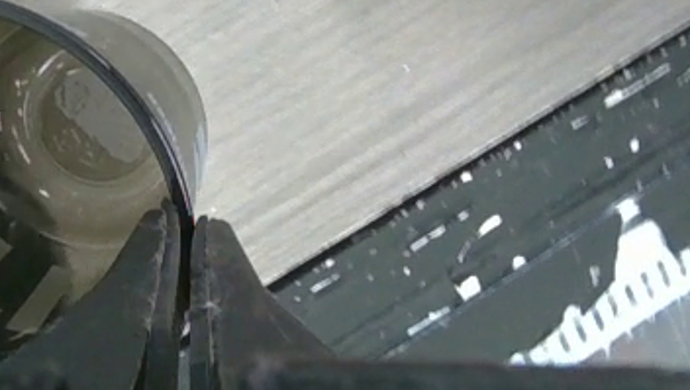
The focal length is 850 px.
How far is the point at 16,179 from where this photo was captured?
0.212m

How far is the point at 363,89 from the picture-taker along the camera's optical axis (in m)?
0.411

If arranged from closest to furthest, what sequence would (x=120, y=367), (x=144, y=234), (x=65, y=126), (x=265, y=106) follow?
(x=120, y=367), (x=144, y=234), (x=65, y=126), (x=265, y=106)

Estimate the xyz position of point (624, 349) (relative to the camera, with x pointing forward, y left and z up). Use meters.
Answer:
(0.496, -0.147, -0.082)

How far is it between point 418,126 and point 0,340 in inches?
10.96

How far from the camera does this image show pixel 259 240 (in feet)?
1.349

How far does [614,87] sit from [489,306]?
5.10 inches

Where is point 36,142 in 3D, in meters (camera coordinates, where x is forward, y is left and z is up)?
(0.221, 0.084, 0.014)

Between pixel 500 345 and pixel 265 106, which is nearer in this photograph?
pixel 265 106

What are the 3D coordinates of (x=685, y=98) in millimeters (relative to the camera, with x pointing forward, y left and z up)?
(475, -174, 51)

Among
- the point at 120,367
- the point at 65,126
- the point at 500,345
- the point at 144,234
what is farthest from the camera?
the point at 500,345

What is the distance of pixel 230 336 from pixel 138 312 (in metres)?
0.013

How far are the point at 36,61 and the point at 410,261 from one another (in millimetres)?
261

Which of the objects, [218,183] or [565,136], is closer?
[218,183]

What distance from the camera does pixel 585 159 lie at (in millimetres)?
463

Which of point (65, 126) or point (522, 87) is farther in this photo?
point (522, 87)

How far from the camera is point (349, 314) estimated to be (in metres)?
0.437

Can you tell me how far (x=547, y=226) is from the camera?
0.465m

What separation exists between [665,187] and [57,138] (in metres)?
0.353

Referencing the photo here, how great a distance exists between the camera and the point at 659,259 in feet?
1.611

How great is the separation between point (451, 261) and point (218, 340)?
36.8 cm

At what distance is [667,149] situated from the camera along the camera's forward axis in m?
0.478

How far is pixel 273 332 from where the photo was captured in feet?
0.302
